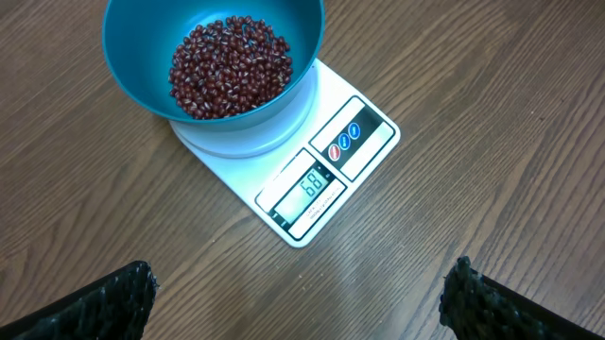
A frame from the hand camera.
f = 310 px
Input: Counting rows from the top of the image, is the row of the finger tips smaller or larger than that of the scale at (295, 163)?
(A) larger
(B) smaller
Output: A
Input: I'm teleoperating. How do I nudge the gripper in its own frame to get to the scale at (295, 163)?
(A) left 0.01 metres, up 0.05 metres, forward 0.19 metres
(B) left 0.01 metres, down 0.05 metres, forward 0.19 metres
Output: B
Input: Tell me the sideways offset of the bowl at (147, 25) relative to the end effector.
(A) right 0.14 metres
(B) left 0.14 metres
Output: B
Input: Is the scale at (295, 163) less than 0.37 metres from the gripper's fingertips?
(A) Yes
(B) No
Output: A
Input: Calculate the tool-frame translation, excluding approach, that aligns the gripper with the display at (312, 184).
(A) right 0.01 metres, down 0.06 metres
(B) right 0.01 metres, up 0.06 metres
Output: A
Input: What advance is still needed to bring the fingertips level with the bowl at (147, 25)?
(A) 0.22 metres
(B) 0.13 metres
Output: A
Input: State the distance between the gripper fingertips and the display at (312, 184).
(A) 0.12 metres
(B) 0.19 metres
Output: B
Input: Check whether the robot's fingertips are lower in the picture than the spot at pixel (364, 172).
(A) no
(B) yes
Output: B
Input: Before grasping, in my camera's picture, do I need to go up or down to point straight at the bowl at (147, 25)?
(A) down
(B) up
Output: B
